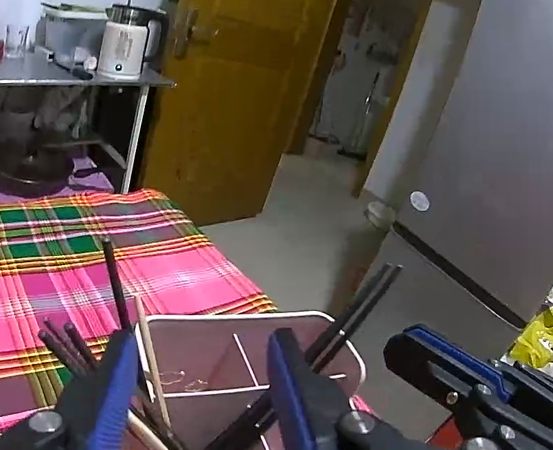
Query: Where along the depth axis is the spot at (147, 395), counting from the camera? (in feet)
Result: 0.7
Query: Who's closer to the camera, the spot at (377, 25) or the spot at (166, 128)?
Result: spot at (166, 128)
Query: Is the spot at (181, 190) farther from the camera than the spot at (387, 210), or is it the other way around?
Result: spot at (387, 210)
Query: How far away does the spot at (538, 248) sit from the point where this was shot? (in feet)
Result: 2.9
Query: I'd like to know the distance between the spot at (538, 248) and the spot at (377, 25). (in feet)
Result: 10.2
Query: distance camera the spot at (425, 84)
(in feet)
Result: 8.6
